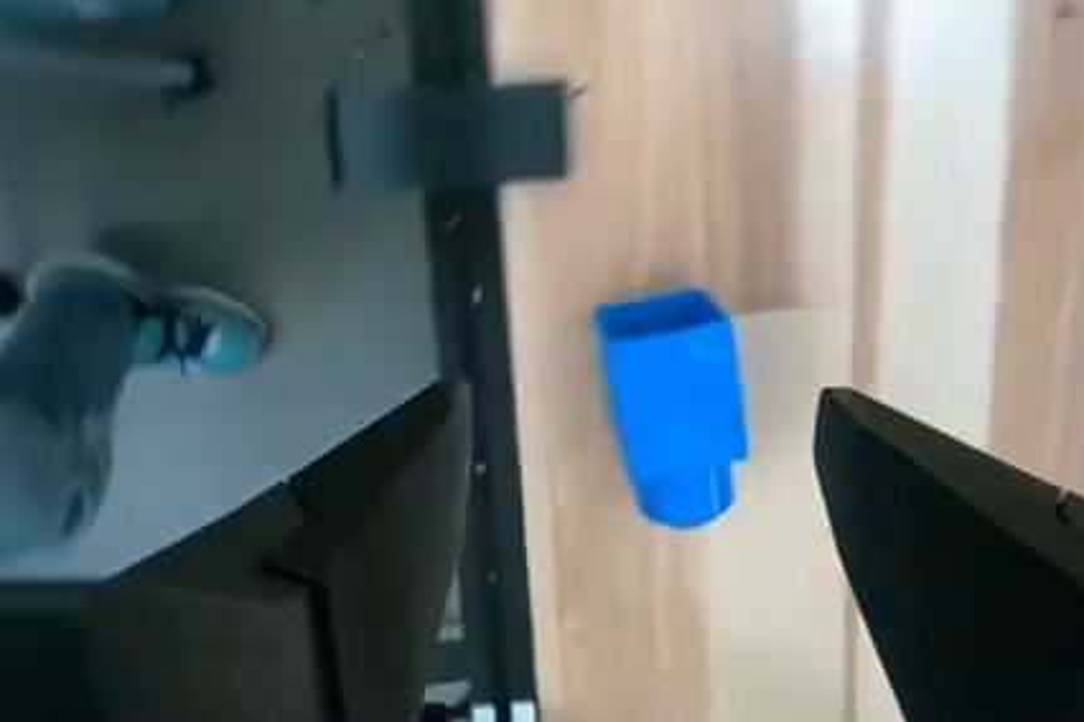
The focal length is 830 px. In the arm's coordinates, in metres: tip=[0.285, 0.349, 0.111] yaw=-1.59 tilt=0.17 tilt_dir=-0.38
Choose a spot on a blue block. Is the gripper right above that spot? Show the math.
Blue block: pixel (665, 334)
Spot straight below the gripper: (580, 258)
Gap right in the image ≈ 0.018 m
Gap up in the image ≈ -0.014 m
Image right, in the arm's axes = (cos(yaw), sin(yaw)) = (cos(-1.59), sin(-1.59)) = (-0.019, -1.000)
Image up, in the arm's axes = (-sin(yaw), cos(yaw)) = (1.000, -0.019)
Move = gap right × image right + gap up × image up = 0.018 × (-0.019, -1.000) + (-0.014) × (1.000, -0.019) = (-0.014, -0.018) m
Target = tip + move = (0.285, 0.349) + (-0.014, -0.018) = (0.271, 0.331) m
Length of the move = √((-0.014)² + (-0.018)²) = 0.023 m
Lined up (within 0.02 m)? 0.023 ≥ 0.02, so no
